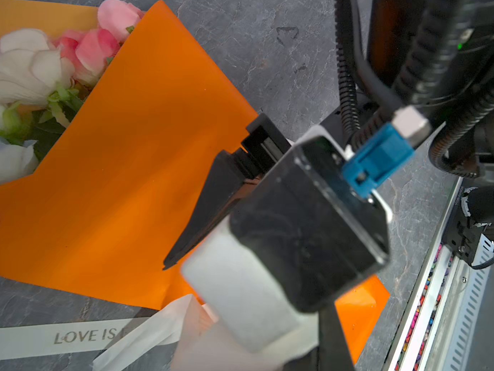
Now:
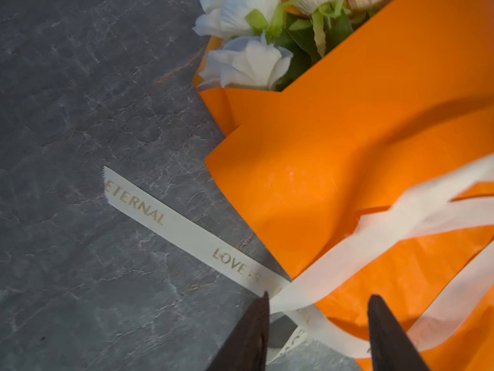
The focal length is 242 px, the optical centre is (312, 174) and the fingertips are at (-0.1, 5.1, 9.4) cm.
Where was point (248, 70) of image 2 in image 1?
out of view
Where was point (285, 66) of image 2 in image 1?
[29, 153]
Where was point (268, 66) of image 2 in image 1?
[12, 160]
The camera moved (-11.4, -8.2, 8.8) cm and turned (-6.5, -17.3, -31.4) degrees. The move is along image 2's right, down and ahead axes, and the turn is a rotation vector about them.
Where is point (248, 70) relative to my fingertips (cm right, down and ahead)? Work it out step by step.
Match in image 1: out of view, so can't triangulate
Depth by eye ~ 17.8 cm
Right of the camera ~ -4.7 cm
Down from the camera ~ -7.2 cm
Offset = (right, down, depth) - fingertips = (-4.7, -7.2, 17.8) - (-0.1, 5.1, 9.4) = (-4.6, -12.3, 8.4) cm
If I closed now, would that point be between the fingertips? no
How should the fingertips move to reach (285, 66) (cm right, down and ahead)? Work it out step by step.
Match in image 1: (29, 153)
Lens distortion: small
Corrected for the turn = (29, 153) rotated by (6.5, 17.3, 31.4) degrees = (195, 33)
Shift in x = 195 - 285 = -90 px
Pixels from centre = 195 - 312 = -117 px
Depth = (focal length * move right - pixels from centre * move ahead) / shift = (242 * (-11.4) - (-117) * 8.8) / (-90) = (-2758.8 - (-1029.6)) / (-90) = -1729.2 / (-90) = 19.2 cm
Right of the camera ~ -2.2 cm
Down from the camera ~ -8.0 cm
Offset = (right, down, depth) - fingertips = (-2.2, -8.0, 19.2) - (-0.1, 5.1, 9.4) = (-2.1, -13.1, 9.8) cm
If I closed now, would that point be between the fingertips? no
